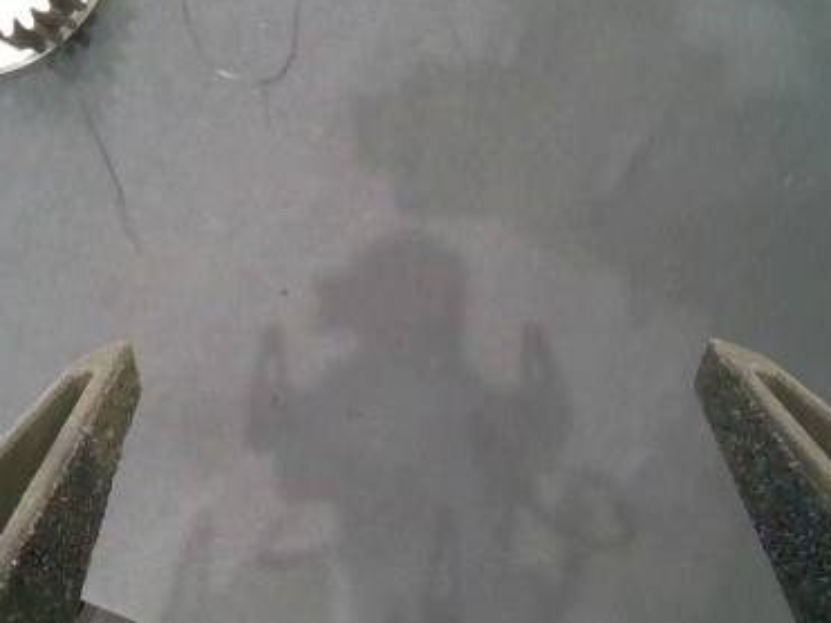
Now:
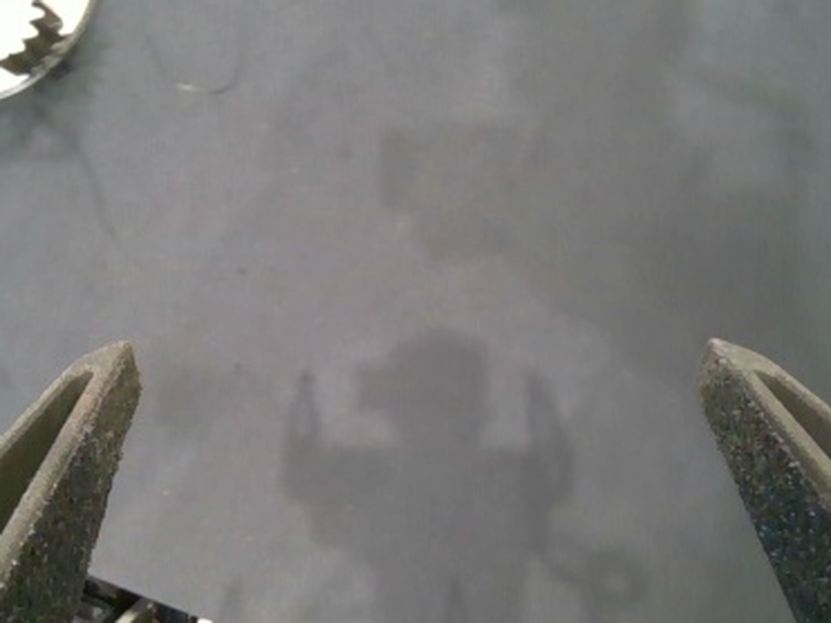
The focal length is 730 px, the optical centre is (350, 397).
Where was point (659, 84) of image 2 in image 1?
[777, 106]
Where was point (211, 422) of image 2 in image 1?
[242, 457]
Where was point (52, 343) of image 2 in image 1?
[64, 361]
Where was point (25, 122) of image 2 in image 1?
[34, 103]
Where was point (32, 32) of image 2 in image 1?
[43, 2]
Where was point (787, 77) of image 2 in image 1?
out of view
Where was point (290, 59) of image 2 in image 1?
[351, 47]
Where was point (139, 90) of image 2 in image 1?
[172, 73]
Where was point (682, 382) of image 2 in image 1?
hidden
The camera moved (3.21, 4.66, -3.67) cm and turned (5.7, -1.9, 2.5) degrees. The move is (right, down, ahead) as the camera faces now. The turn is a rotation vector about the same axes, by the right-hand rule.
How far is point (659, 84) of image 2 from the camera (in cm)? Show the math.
Same point in image 1: (777, 106)
Lens distortion: small
Corrected for the turn = (777, 106) rotated by (-5.7, 1.9, -2.5) degrees = (783, 164)
Disparity in x = 783 - 659 = 124 px
Pixels from centre = 783 - 350 = 433 px
Depth = (focal length * move right - pixels from centre * move ahead) / disparity = (730 * 3.21 - 433 * (-3.67)) / 124 = (2343.3 - (-1589.11)) / 124 = 3932.41 / 124 = 31.7 cm
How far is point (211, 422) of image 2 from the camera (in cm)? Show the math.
Same point in image 1: (242, 457)
Lens distortion: small
Corrected for the turn = (242, 457) rotated by (-5.7, 1.9, -2.5) degrees = (270, 535)
Disparity in y = 535 - 422 = 113 px
Pixels from centre = 535 - 397 = 138 px
Depth = (focal length * move down - pixels from centre * move ahead) / disparity = (730 * 4.66 - 138 * (-3.67)) / 113 = (3401.8 - (-506.46)) / 113 = 3908.26 / 113 = 34.6 cm
